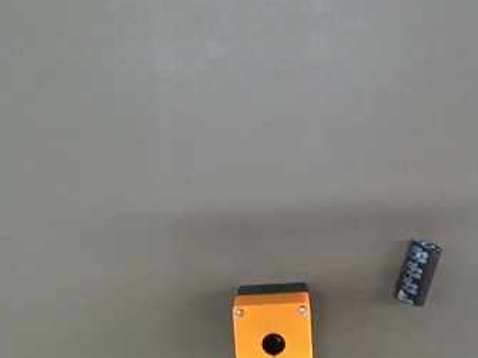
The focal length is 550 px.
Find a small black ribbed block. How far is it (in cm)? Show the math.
Position in the image: (417, 273)
Endpoints: (407, 303), (426, 243)
Size in the image = √((426 − 407)² + (303 − 243)²) = 63 px
Actual size ≈ 6.2 cm
Depth = focal length × actual size / size in the image = 550 × 6.2 / 63 = 54.1 cm
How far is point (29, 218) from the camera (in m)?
0.558
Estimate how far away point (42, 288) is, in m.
0.569
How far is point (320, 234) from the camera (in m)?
0.561
